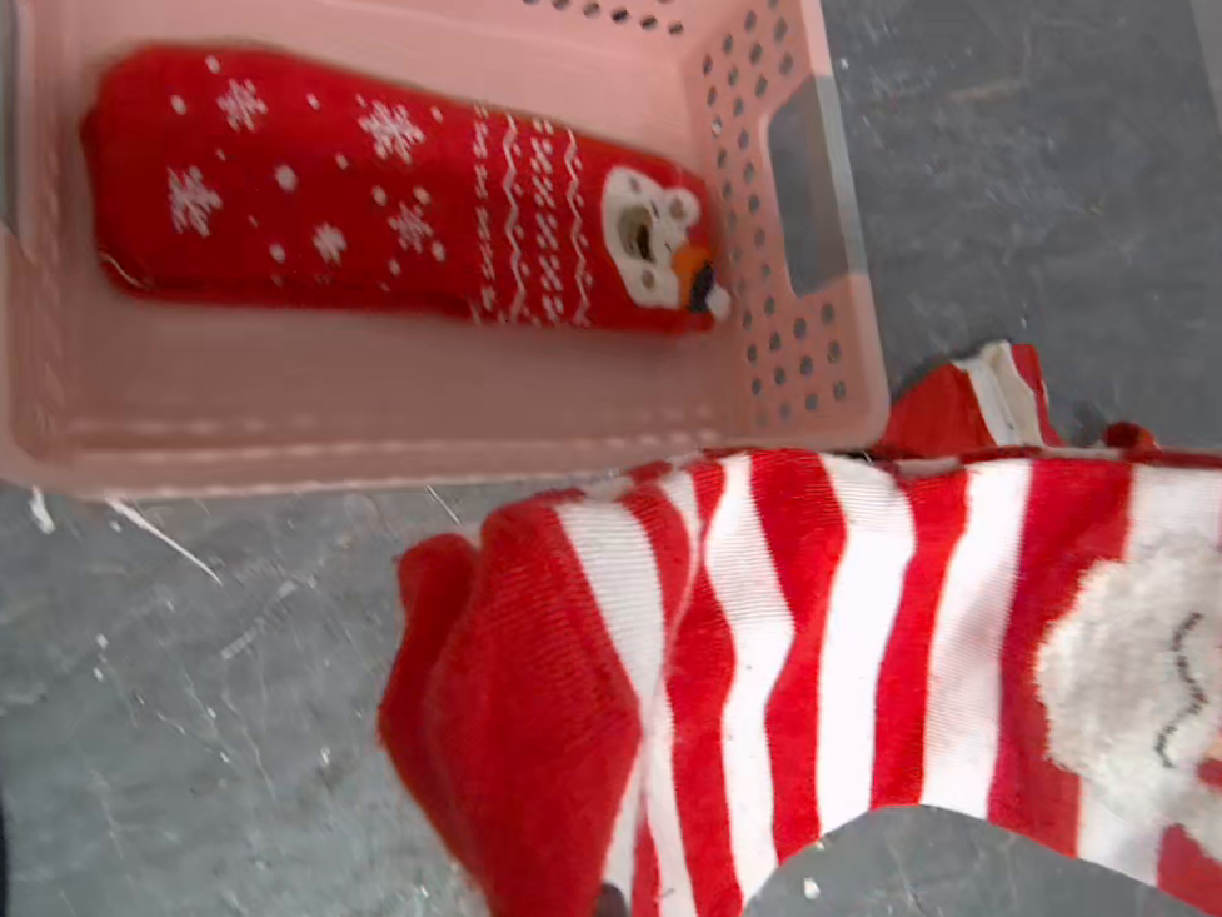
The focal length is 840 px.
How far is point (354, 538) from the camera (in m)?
0.31
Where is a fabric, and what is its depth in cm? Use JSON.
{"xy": [284, 179], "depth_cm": 30.1}
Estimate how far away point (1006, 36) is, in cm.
53.5
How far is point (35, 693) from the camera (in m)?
0.27
